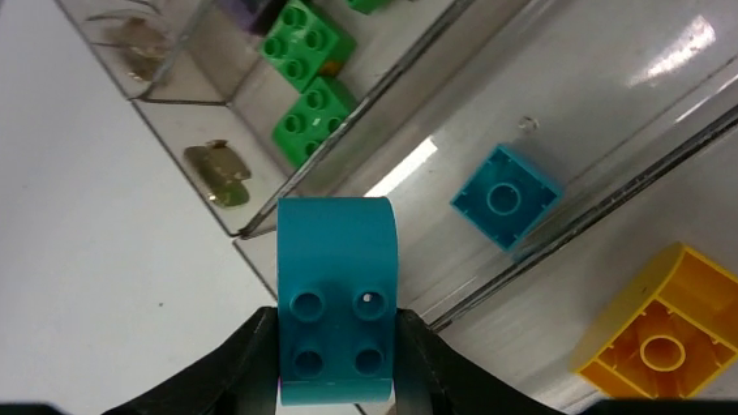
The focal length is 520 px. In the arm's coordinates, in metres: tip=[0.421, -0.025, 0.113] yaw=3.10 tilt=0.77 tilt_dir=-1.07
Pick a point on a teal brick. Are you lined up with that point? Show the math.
Teal brick: at (335, 283)
Going straight down, the gripper lands at: (335, 320)
Offset right in the picture ~ 0.005 m
Offset up in the picture ~ 0.014 m
Picture right, in the arm's axes = (cos(yaw), sin(yaw)) = (cos(3.10), sin(3.10)) = (-0.999, 0.042)
Picture up, in the arm's axes = (-sin(yaw), cos(yaw)) = (-0.042, -0.999)
Move = offset right * picture right + offset up * picture up = 0.005 * (-0.999, 0.042) + 0.014 * (-0.042, -0.999) = (-0.006, -0.014) m
Goal = tip + move = (0.421, -0.025) + (-0.006, -0.014) = (0.415, -0.039) m
Length of the move = sqrt((-0.006)**2 + (-0.014)**2) = 0.015 m
Lined up (within 0.02 m)? 0.015 < 0.02, so yes
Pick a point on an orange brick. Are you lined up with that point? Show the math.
Orange brick: at (660, 342)
Going straight down, the gripper lands at: (335, 320)
Offset right in the picture ~ 0.088 m
Offset up in the picture ~ -0.019 m
Picture right, in the arm's axes = (cos(yaw), sin(yaw)) = (cos(3.10), sin(3.10)) = (-0.999, 0.042)
Picture up, in the arm's axes = (-sin(yaw), cos(yaw)) = (-0.042, -0.999)
Move = offset right * picture right + offset up * picture up = 0.088 * (-0.999, 0.042) + (-0.019) * (-0.042, -0.999) = (-0.087, 0.023) m
Goal = tip + move = (0.421, -0.025) + (-0.087, 0.023) = (0.334, -0.002) m
Length of the move = sqrt((-0.087)**2 + 0.023**2) = 0.090 m
Lined up (within 0.02 m)? 0.090 >= 0.02, so no
